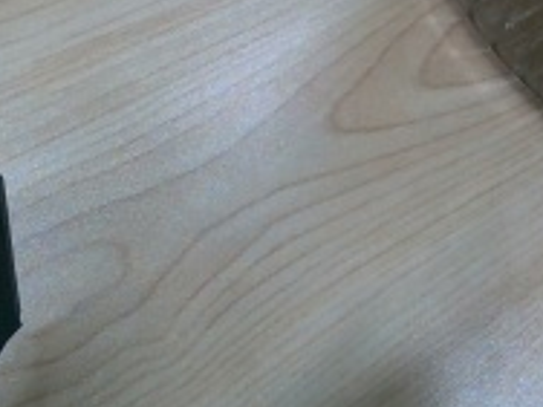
Looking at this photo, what's the depth of the spot at [324, 333]?
(A) 34.3 centimetres
(B) 20.1 centimetres
(C) 58.7 centimetres
(D) 11.7 centimetres
(D) 11.7 centimetres
How far is the spot at [261, 336] from me, looking through this camera?
(A) 11.4 centimetres
(B) 8.0 centimetres
(A) 11.4 centimetres
Which sits closer to the camera, the spot at [423, 93] or the spot at [241, 318], in this frame?
(A) the spot at [241, 318]
(B) the spot at [423, 93]
(A) the spot at [241, 318]
Find the depth of the spot at [160, 359].
(A) 7.4 centimetres
(B) 5.1 centimetres
(C) 15.9 centimetres
(D) 10.9 centimetres
(D) 10.9 centimetres
Say the depth of the spot at [402, 316].
(A) 12.2 centimetres
(B) 21.1 centimetres
(C) 36.5 centimetres
(D) 63.1 centimetres
(A) 12.2 centimetres
I need to know: is the spot at [24, 93] over 27 centimetres from the camera?
(A) No
(B) Yes
(A) No
